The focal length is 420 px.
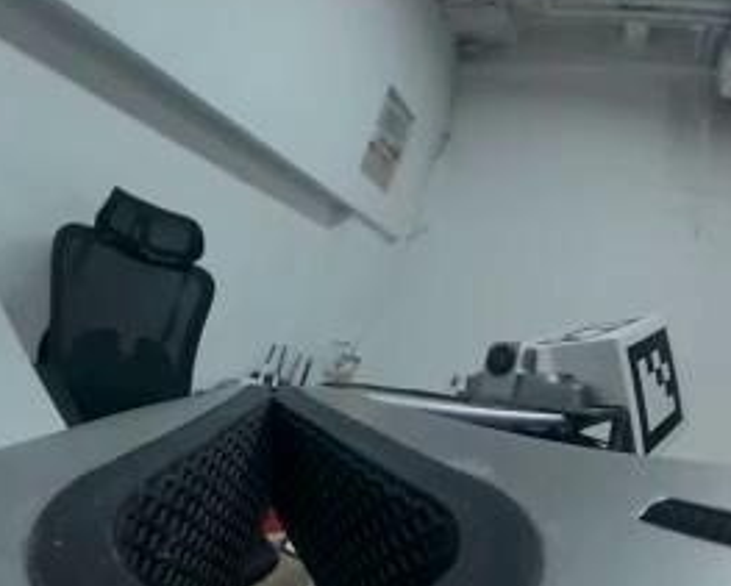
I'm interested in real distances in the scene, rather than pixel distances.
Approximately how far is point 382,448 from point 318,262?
2.362 metres

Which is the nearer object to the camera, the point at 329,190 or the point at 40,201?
the point at 40,201

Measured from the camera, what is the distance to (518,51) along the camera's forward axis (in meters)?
2.730

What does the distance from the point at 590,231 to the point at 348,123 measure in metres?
1.570

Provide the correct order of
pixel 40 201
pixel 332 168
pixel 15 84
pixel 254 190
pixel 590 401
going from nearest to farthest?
pixel 590 401 < pixel 15 84 < pixel 40 201 < pixel 254 190 < pixel 332 168

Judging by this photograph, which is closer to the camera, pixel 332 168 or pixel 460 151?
pixel 332 168

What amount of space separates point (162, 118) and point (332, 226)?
128.5 centimetres

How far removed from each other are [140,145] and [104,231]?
0.435m

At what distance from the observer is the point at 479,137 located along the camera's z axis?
9.304ft

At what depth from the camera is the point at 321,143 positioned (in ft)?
6.023

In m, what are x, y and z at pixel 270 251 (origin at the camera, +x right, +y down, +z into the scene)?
(-0.461, -0.198, 2.048)

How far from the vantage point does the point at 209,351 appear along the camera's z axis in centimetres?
193.0

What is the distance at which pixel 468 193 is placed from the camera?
9.217 feet

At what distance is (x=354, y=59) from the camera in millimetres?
1835

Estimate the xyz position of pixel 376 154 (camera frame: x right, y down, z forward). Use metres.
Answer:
(0.081, -0.768, 2.294)

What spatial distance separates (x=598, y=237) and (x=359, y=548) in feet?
9.004

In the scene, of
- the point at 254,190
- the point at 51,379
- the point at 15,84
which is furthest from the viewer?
the point at 254,190

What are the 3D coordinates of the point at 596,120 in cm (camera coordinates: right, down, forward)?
(153.9, -102.2, 252.5)

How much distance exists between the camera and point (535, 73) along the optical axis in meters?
2.732

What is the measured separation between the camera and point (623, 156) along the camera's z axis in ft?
7.965

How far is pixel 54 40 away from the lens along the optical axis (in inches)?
32.77

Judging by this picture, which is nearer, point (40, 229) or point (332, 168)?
point (40, 229)

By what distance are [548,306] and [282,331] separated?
1524 mm
